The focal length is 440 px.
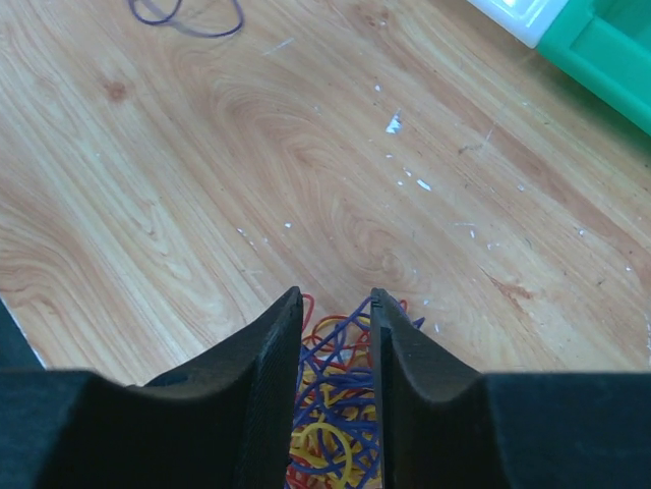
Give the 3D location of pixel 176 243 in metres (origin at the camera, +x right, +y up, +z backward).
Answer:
(-0.080, 0.000, -0.243)

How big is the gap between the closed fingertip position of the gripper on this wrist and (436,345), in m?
0.061

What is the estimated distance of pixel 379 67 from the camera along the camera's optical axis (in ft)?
0.888

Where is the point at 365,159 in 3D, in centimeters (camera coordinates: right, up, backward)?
(2.4, 4.9, -25.1)

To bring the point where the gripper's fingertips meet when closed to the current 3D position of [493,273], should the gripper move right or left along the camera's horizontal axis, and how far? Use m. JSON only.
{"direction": "right", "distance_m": 0.084}

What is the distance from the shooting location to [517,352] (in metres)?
0.210

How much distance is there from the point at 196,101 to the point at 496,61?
0.617 feet

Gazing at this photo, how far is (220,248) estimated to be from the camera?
9.48 inches

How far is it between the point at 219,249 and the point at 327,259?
0.193ft

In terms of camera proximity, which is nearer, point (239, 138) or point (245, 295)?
point (245, 295)

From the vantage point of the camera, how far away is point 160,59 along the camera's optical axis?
0.937 ft

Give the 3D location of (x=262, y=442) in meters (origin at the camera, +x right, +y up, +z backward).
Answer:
(-0.011, -0.037, -0.082)

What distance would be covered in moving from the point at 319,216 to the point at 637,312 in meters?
0.172

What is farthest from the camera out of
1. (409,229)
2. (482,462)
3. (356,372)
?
(409,229)

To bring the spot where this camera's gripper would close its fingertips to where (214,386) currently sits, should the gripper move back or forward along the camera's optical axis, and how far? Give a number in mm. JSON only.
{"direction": "back", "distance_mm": 81}

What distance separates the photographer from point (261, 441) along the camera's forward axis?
82mm

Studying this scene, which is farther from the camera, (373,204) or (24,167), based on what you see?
(24,167)

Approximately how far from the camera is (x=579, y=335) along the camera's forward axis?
0.210m

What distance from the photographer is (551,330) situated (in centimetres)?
21.2

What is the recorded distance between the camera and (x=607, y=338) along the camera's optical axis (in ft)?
0.682

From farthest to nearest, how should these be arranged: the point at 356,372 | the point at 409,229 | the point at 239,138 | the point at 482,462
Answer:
the point at 239,138 → the point at 409,229 → the point at 356,372 → the point at 482,462

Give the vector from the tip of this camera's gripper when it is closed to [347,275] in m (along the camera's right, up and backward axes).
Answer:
(0.008, 0.002, -0.081)

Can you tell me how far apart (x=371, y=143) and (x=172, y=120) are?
4.78 inches

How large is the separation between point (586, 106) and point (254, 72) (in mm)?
204

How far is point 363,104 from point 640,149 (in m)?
0.163

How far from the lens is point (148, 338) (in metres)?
0.228

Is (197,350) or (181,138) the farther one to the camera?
(181,138)
